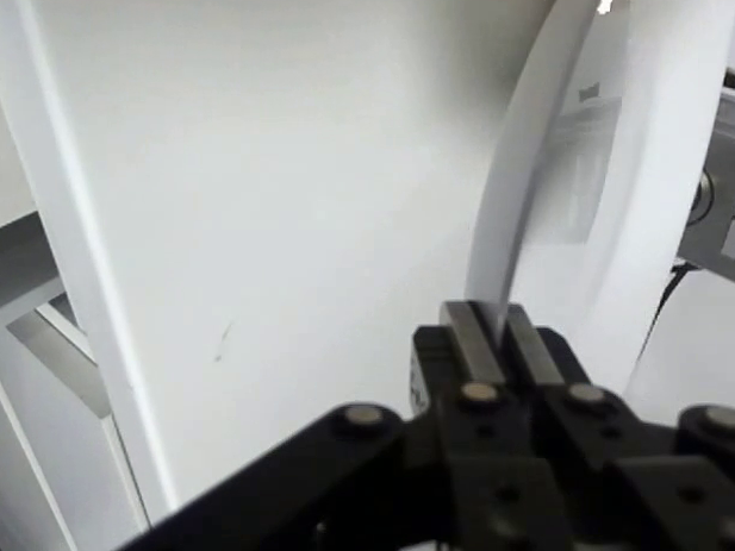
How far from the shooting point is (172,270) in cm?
30.8

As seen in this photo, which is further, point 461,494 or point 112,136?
point 112,136

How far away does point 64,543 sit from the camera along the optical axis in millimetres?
734

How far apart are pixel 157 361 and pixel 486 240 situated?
190 millimetres

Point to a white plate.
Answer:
(645,102)

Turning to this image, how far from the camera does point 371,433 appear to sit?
116mm

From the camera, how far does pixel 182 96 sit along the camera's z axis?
0.900ft

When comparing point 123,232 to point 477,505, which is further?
point 123,232

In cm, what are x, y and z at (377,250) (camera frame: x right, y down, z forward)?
(0.4, -1.3, 40.9)

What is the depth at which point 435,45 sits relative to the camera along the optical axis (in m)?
0.368

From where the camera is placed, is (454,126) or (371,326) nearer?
(454,126)

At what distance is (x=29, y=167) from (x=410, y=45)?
0.168m

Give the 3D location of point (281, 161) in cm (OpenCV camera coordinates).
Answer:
(-3.5, -4.6, 32.6)

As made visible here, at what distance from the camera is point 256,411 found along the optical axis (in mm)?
393

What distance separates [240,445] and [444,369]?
271 mm

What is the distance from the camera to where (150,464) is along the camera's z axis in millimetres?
363

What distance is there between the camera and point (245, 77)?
0.291 meters

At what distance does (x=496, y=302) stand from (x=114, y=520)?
0.417m
